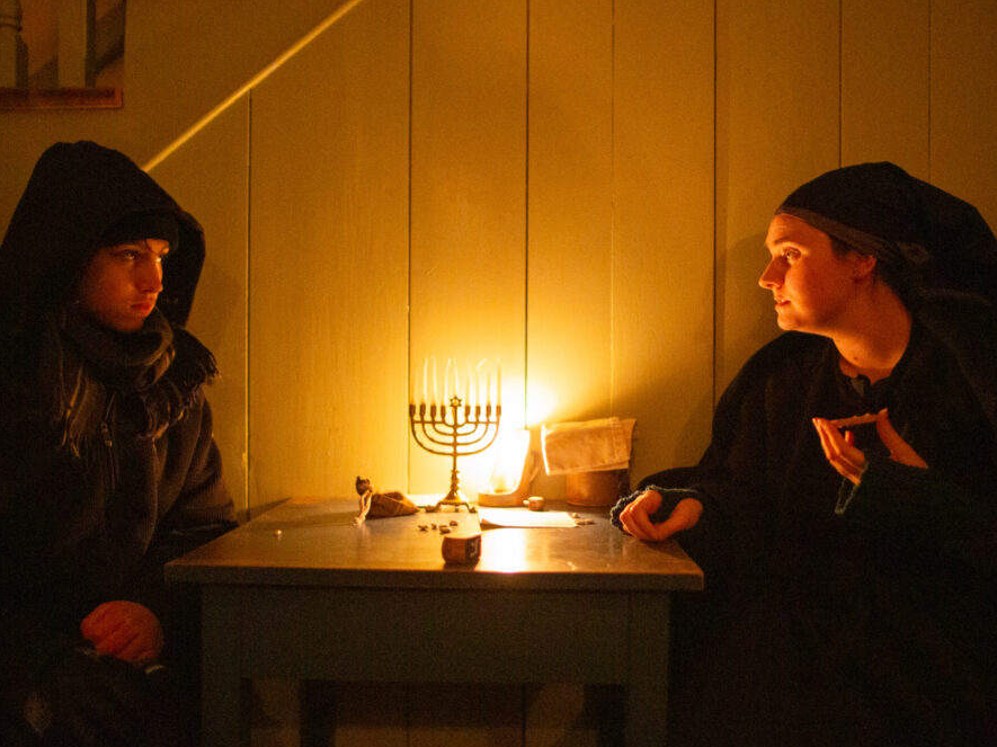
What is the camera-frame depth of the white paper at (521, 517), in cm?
169.6
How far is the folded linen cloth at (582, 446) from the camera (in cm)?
184.8
